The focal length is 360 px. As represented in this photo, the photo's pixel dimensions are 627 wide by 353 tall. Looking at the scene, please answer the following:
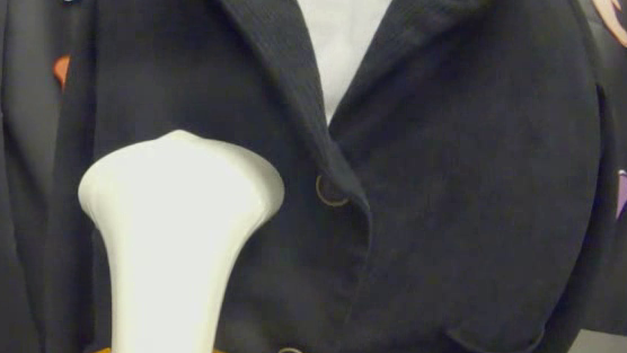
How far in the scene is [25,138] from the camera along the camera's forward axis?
0.599 metres

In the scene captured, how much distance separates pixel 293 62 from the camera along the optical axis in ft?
0.610

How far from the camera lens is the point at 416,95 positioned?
0.198 meters

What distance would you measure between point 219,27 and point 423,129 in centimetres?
13.4

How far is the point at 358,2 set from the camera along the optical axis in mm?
200

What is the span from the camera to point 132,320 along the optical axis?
100 millimetres

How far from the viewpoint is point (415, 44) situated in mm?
182

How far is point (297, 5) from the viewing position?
19.4cm

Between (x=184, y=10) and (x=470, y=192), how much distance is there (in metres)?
0.209

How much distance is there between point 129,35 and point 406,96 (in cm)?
17.9

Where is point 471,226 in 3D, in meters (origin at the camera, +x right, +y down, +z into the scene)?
(0.100, 0.029, 0.202)

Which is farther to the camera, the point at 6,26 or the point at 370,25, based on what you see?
the point at 6,26

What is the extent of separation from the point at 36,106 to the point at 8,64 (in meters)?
0.153

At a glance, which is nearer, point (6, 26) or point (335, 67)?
point (335, 67)

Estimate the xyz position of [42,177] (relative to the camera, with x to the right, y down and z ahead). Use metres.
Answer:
(-0.569, -0.008, 0.619)

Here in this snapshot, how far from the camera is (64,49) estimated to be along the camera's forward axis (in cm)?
63.0

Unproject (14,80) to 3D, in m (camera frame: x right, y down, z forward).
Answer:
(-0.629, -0.275, 0.579)

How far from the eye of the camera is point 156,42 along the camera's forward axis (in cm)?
20.1

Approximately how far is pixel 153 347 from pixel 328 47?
0.196 metres

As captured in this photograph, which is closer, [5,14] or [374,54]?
[374,54]

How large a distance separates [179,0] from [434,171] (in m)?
0.190
